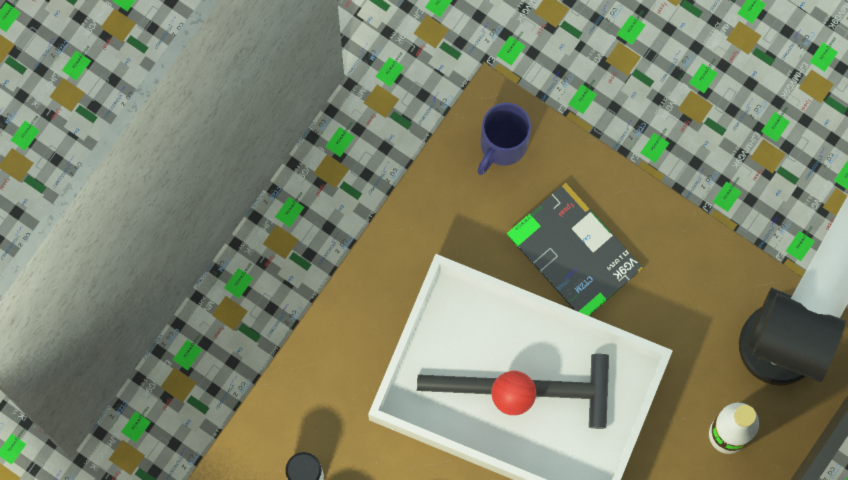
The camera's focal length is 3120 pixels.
is the book located at (574, 251) closer than 7 m to the camera
(1) Yes
(2) No
1
Depth estimate for the hammer located at (542, 388), please.
(1) 7.12 m
(2) 4.66 m
2
Range to the spot at pixel (162, 372)?
(1) 1.54 m
(2) 5.55 m
(3) 2.92 m
(4) 0.81 m
2
How far are the book located at (574, 251) and the hammer located at (542, 388) from each other?
(1) 0.06 m
(2) 0.11 m
(3) 0.22 m
3
how far away is the bottle located at (734, 428) from the camera in this shot
(1) 4.50 m
(2) 2.63 m
1
Tell me the distance from the camera to the mug located at (504, 135).
(1) 7.41 m
(2) 4.75 m
2
